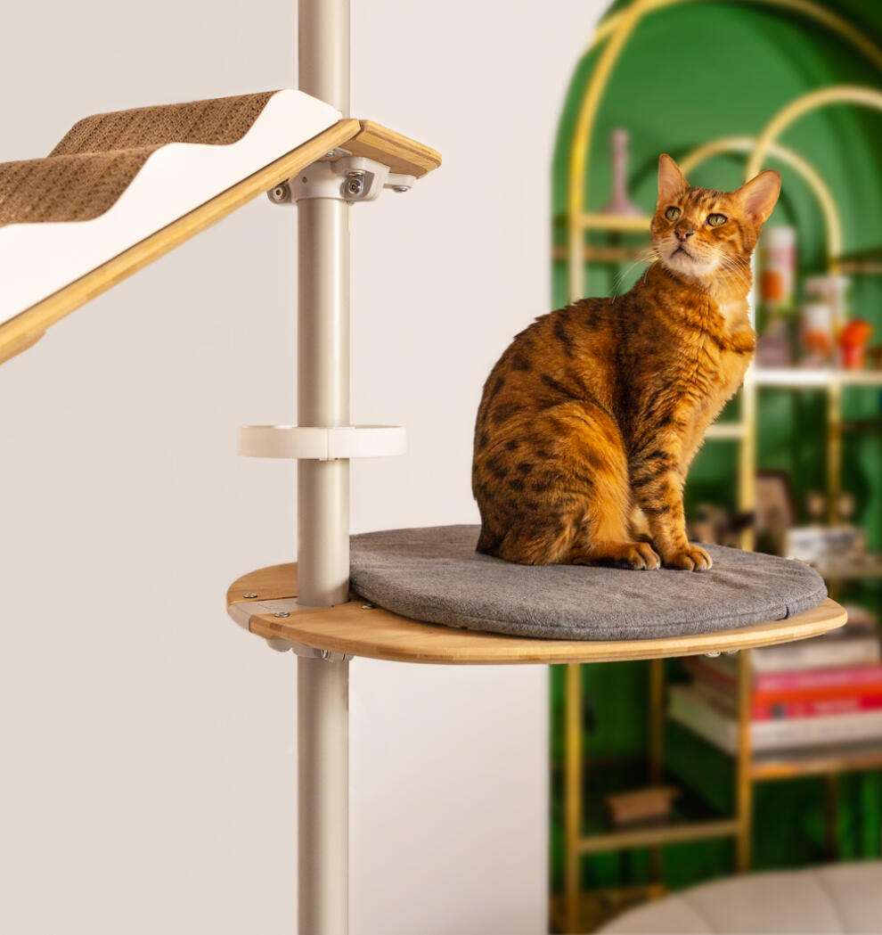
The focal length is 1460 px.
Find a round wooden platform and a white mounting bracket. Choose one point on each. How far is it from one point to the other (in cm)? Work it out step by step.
Round wooden platform: at (475, 647), depth ≈ 109.0 cm
White mounting bracket: at (322, 442), depth ≈ 125.3 cm
Gap across the image ≈ 20.1 cm
Depth gap = 125.3 - 109.0 = 16.3 cm
Straight-line distance = √(gap across the image² + depth gap²) = √(20.1² + 16.3²) = 25.9 cm
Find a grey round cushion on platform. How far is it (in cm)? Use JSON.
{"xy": [570, 589], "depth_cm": 120.0}
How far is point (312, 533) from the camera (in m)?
1.28
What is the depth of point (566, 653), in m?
1.08
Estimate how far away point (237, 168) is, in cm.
110.4
